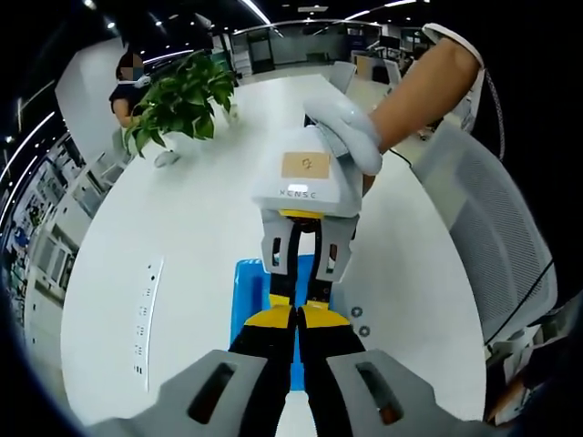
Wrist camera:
The estimated depth of the point at column 405, row 320 from the camera is 8.3 inches.
The point at column 154, row 184 is at a depth of 20.2 inches.
When the point at column 324, row 166 and the point at column 139, row 294 are compared by distance to the camera, the closer is the point at column 324, row 166.
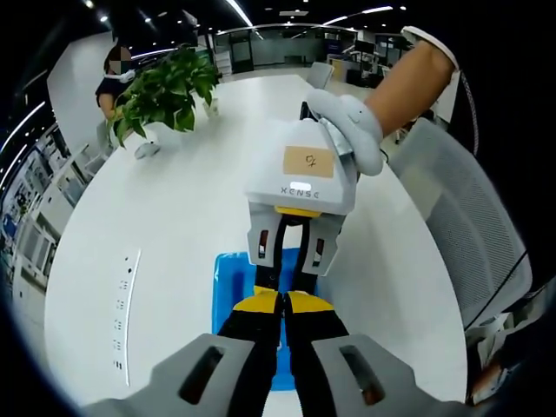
The estimated depth of the point at column 281, row 68 from the camera is 202.3 inches.
The point at column 352, row 66 is at a depth of 137.1 inches.
When the point at column 222, row 308 and the point at column 226, row 145 are compared by distance to the camera, the closer is the point at column 222, row 308.
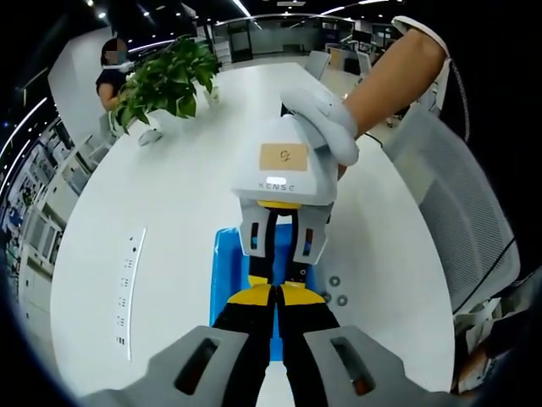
The estimated depth of the point at column 246, row 57 from the camera is 190.6 inches.
The point at column 406, row 289 is at a depth of 7.7 inches.
When the point at column 164, row 298 and the point at column 289, row 304 are compared by distance to the camera, the closer is the point at column 289, row 304.
